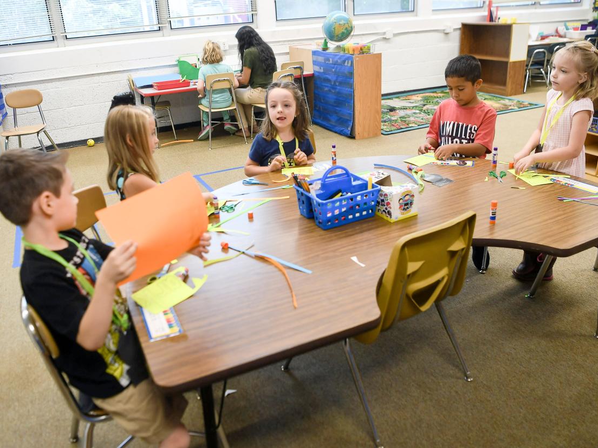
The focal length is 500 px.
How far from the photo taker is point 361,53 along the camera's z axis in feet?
16.9

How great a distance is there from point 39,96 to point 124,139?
3.98 metres

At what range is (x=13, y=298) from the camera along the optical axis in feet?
9.01

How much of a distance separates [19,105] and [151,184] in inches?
159

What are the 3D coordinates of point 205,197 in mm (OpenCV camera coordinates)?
(-356, -102, 1907)

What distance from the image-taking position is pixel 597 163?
407 centimetres

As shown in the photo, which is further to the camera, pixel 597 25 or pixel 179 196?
pixel 597 25

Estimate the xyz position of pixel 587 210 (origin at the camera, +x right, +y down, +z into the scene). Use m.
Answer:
(1.04, -0.05, 1.77)

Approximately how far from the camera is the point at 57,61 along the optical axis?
5.57 metres

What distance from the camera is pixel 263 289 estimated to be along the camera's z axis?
138 centimetres

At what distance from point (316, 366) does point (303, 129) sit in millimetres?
1194

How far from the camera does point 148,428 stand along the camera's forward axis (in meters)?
1.33

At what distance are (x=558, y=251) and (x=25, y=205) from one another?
1.46 meters

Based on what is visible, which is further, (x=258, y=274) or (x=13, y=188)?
(x=258, y=274)

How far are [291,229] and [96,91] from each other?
495 cm

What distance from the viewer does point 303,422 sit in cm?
179

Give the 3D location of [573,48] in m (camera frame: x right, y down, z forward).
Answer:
(1.25, -0.80, 2.24)

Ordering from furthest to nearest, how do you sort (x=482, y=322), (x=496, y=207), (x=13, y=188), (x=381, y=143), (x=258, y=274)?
1. (x=381, y=143)
2. (x=482, y=322)
3. (x=496, y=207)
4. (x=258, y=274)
5. (x=13, y=188)

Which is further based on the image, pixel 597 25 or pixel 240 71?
pixel 597 25

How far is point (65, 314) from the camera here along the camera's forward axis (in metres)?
1.17

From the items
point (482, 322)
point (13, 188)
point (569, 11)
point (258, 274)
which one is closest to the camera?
point (13, 188)

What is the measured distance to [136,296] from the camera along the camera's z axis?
1.38m

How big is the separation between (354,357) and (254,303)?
3.02 feet
